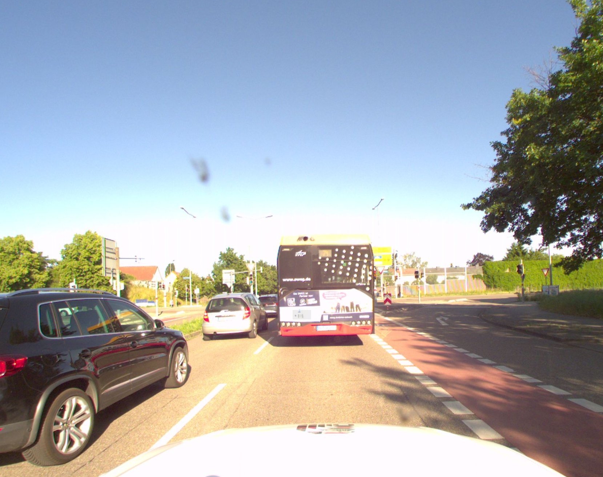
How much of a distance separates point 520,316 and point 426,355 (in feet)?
34.4

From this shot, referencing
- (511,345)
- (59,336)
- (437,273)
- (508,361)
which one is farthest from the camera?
(437,273)

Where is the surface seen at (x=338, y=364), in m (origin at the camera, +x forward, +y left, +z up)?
(7.00, -0.79, -2.58)

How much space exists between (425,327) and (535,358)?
6403mm

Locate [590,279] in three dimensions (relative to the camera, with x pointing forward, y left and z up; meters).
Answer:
(61.70, -53.53, -7.33)

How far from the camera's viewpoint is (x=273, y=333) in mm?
12919

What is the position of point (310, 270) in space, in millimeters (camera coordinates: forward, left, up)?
(9151, -273, -839)

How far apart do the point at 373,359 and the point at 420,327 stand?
6973 mm

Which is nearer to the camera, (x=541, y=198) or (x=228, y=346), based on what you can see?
(x=228, y=346)

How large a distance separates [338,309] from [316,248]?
5.47 feet

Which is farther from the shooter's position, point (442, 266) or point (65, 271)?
point (442, 266)

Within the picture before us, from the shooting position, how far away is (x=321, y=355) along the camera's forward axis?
7.95 metres

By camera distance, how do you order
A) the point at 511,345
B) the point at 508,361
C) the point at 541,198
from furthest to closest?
the point at 541,198
the point at 511,345
the point at 508,361

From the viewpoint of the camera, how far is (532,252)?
67913mm

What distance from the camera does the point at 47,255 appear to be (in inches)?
2797

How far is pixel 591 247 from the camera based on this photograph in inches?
602

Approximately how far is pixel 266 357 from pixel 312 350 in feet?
4.24

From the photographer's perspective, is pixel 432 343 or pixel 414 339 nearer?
pixel 432 343

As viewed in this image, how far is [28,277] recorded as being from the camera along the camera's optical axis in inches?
2297

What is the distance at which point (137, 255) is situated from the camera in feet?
127

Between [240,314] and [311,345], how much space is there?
10.3 ft

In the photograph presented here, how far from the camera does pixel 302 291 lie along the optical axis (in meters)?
9.10

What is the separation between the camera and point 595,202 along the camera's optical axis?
1119 centimetres
